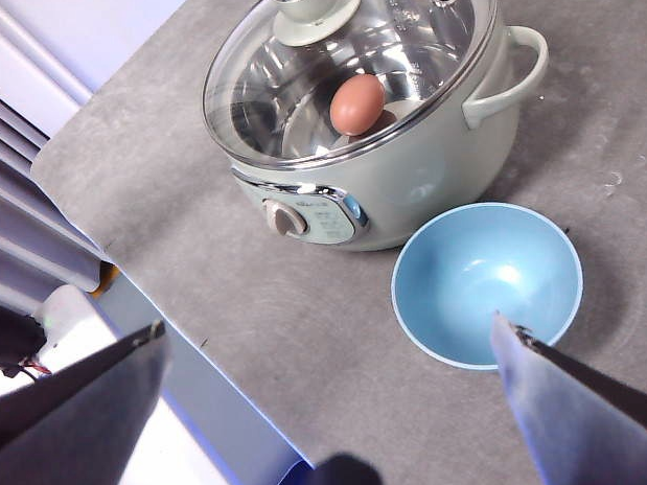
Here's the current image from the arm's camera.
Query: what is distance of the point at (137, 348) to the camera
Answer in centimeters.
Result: Somewhere near 9 cm.
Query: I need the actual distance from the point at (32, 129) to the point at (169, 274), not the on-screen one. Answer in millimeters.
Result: I get 1115 mm.
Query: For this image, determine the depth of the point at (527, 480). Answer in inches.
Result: Around 2 in.
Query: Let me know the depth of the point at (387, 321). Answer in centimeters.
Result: It's about 38 cm away.
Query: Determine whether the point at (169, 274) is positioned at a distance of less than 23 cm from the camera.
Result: no
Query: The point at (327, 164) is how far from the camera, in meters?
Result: Maybe 0.31 m.
